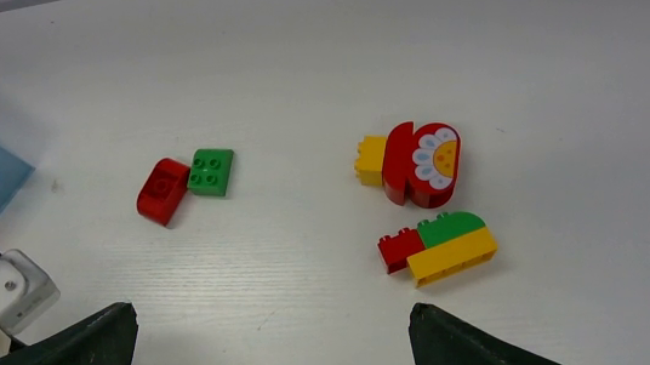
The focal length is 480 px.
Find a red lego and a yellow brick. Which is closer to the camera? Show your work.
Red lego: pixel (165, 188), depth ≈ 44.4 cm
Yellow brick: pixel (474, 247), depth ≈ 35.1 cm
Depths: 35.1 < 44.4
Closer to the camera: yellow brick
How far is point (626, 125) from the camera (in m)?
0.38
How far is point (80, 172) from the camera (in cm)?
50.1
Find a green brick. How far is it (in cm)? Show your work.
Pixel: (210, 170)
Edge pixels: (205, 195), (214, 149)
Apparent size = √((214 - 205)² + (195 - 149)²) = 47 px
Actual size ≈ 4.4 cm
Depth = focal length × actual size / apparent size = 480 × 4.4 / 47 = 44.9 cm
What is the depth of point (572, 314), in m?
0.35
